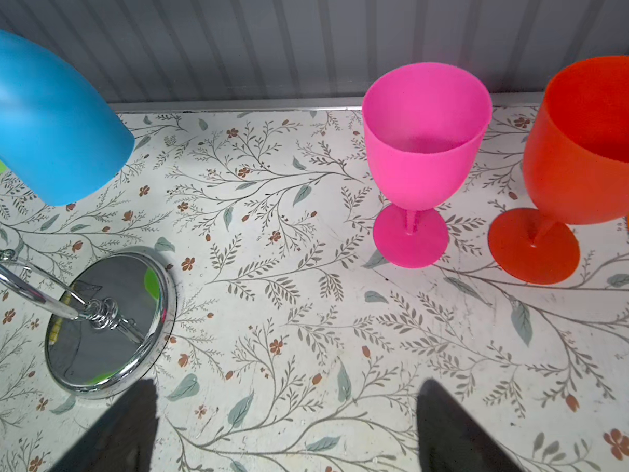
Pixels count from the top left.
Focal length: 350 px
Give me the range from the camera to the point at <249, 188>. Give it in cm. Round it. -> 44 cm
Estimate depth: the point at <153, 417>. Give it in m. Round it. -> 0.09 m
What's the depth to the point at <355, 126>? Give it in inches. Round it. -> 18 in
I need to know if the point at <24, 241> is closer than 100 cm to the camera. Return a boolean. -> true
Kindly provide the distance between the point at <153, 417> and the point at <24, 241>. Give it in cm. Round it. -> 53 cm
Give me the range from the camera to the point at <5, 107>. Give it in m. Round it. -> 0.19 m
